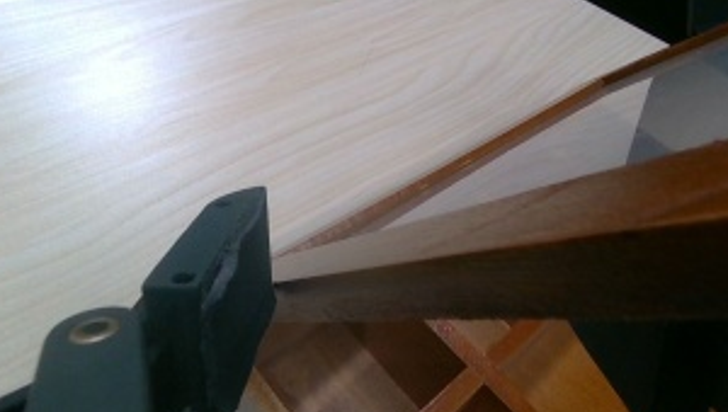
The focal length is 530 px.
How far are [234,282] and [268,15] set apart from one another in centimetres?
36.6

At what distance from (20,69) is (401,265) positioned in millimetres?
330

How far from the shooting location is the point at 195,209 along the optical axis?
26.7 cm

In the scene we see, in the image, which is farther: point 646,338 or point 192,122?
point 192,122

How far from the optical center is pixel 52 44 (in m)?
0.332

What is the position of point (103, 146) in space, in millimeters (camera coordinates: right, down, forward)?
(-140, -32, 282)

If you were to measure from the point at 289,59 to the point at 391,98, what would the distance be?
78mm

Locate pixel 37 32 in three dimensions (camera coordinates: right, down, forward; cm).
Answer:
(-21.3, -11.3, 33.8)

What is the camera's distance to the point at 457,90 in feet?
1.267

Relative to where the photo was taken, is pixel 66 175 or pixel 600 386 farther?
pixel 66 175

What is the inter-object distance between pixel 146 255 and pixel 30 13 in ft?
0.737

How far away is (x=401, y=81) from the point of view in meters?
0.382

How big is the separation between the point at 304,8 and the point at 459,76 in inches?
5.46

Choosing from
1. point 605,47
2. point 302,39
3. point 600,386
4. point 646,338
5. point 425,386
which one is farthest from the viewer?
point 605,47

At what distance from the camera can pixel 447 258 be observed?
0.066 metres

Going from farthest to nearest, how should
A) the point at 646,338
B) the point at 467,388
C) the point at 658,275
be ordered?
the point at 467,388, the point at 646,338, the point at 658,275

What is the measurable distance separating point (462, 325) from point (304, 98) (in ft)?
0.592

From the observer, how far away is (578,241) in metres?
0.051

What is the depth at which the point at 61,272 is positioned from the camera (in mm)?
229

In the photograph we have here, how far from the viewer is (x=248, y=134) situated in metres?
0.311

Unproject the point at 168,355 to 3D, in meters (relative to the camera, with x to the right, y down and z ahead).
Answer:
(-0.026, 0.020, 0.071)

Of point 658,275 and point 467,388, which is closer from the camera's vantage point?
point 658,275

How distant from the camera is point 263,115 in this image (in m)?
0.325
